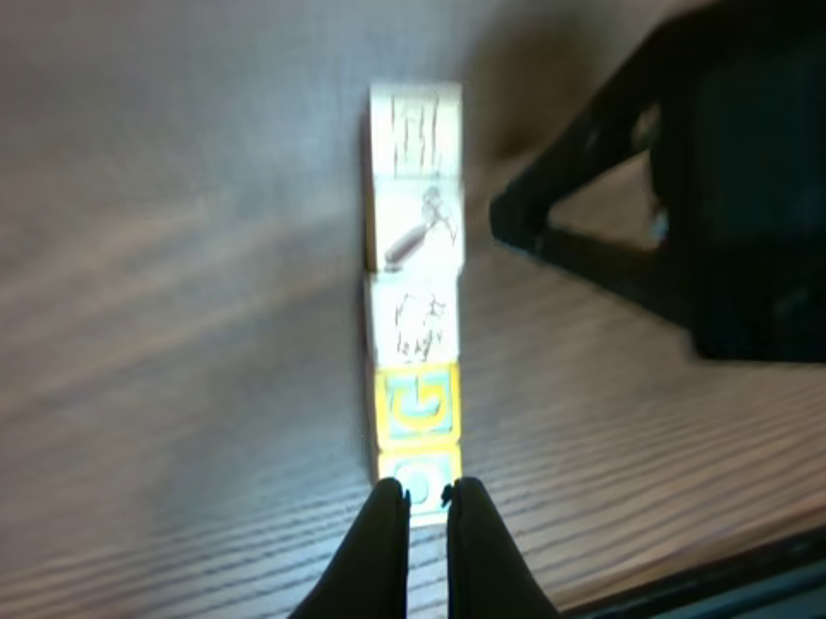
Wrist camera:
remaining end effector advance to the block near (x=415, y=387) = 3.5 in
